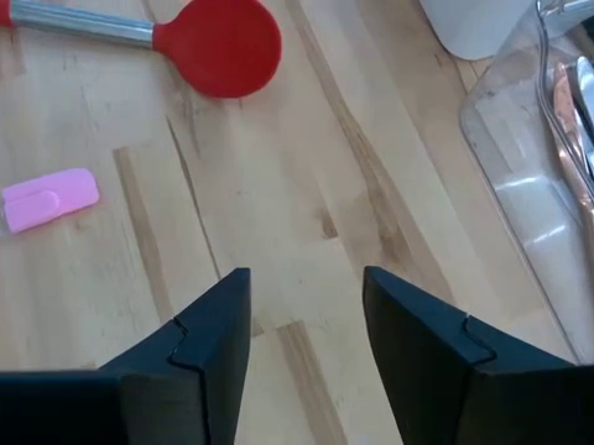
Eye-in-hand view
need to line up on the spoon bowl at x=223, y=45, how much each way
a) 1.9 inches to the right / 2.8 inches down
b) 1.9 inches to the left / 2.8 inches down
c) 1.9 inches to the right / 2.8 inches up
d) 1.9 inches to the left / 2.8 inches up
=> d)
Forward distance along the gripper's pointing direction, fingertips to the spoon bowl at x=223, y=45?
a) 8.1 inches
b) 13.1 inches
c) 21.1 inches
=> a)
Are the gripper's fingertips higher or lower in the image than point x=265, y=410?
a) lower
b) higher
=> b)
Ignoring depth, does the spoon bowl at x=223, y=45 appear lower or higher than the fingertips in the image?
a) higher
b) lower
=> a)
